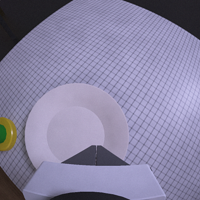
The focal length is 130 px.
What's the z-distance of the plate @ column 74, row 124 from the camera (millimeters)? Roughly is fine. 280
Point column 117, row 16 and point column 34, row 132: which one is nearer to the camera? point column 34, row 132
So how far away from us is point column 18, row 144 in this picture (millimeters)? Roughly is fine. 271
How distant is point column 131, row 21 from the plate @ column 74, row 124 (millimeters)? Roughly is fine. 383
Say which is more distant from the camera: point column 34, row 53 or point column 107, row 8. point column 107, row 8
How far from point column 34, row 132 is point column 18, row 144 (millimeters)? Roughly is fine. 66
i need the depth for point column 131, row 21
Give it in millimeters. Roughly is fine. 389
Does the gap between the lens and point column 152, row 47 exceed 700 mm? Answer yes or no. no
